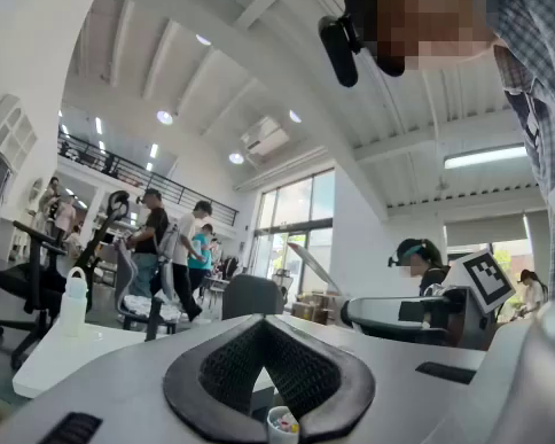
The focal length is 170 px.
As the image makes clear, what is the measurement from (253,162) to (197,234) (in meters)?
4.224

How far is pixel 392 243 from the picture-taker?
10.288 ft

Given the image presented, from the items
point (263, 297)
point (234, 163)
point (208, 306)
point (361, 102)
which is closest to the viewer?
point (263, 297)

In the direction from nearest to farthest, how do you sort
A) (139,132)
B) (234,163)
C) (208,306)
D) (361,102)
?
(361,102) < (208,306) < (139,132) < (234,163)

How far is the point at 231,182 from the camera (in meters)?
6.639

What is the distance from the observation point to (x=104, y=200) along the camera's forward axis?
362.4cm

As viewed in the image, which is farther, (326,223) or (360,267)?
(326,223)

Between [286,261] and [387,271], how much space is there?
2.784 m

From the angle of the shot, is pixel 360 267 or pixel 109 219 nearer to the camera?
pixel 109 219

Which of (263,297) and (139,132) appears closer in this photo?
(263,297)

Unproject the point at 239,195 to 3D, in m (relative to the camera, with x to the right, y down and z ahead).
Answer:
(-1.537, -1.078, 6.868)

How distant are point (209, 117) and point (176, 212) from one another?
333.3 cm

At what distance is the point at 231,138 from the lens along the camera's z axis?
552.3cm

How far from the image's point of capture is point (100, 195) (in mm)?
3488

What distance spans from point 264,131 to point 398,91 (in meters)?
4.048

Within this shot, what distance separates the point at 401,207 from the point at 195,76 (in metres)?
5.915

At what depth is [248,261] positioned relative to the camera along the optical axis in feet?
18.558

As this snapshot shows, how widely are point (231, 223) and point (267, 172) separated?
7.896 ft

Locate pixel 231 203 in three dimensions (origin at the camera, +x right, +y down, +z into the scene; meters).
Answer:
(-1.806, -0.731, 6.628)

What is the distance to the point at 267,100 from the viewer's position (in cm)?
413.9

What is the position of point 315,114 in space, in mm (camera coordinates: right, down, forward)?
(384, -1039, 1539)

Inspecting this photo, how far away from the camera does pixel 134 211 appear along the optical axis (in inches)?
167.36

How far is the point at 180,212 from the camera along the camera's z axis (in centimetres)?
524.9
